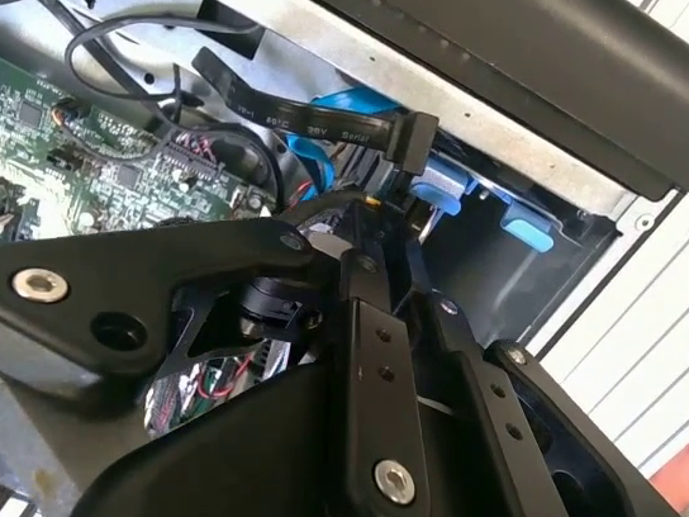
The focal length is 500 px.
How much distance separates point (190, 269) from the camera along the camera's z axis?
0.090 meters

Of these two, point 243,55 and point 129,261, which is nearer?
point 129,261

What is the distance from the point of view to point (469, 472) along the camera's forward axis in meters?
0.081

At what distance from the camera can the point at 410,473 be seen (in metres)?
0.068

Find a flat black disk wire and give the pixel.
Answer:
[299, 117]

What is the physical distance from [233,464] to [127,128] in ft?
0.867

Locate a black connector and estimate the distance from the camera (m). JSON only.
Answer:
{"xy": [410, 148], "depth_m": 0.117}

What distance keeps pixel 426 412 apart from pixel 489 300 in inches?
4.83

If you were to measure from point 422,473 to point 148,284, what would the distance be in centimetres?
5.1

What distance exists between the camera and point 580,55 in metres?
0.122

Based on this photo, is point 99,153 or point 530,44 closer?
point 530,44

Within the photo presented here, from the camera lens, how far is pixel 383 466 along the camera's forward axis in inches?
2.63

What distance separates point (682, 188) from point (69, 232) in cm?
32.1

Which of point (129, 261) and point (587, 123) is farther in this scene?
point (587, 123)

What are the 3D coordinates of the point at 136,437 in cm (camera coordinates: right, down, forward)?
(-2.9, 2.5, 6.9)

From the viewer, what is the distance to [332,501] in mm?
65

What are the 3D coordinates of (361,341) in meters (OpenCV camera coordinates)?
(0.003, 0.015, 0.089)

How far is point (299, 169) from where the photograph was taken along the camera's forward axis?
296mm

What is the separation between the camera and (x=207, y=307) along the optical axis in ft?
0.315
